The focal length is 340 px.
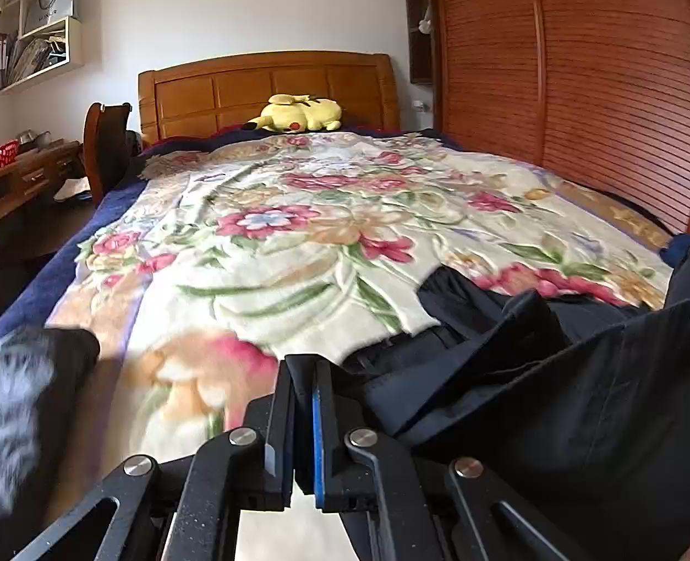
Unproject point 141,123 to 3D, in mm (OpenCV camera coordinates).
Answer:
(-1012, -822, 1372)

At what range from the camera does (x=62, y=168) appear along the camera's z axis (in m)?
1.154

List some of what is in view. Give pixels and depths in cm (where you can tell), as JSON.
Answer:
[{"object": "black garment", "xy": [561, 386]}, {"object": "floral blanket", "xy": [257, 248], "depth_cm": 52.2}]

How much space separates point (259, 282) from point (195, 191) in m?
0.582

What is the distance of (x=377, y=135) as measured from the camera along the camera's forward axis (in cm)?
161.6

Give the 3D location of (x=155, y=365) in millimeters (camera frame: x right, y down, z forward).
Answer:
(-185, 84, 290)

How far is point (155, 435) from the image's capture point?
0.222 metres

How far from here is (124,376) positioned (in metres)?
0.274

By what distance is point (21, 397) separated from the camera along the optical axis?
0.549ft

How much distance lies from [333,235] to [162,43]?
1.657 metres

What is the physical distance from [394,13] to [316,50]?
23.81 inches

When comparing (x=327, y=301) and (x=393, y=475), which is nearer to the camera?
(x=393, y=475)

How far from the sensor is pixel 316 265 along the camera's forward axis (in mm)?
479

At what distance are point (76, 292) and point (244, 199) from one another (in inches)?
17.98

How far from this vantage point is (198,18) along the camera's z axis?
1283 mm

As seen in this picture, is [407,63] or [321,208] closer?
[321,208]

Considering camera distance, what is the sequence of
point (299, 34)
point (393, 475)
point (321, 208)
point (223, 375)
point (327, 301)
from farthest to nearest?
point (299, 34) → point (321, 208) → point (327, 301) → point (223, 375) → point (393, 475)

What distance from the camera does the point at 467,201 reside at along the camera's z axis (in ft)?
2.439
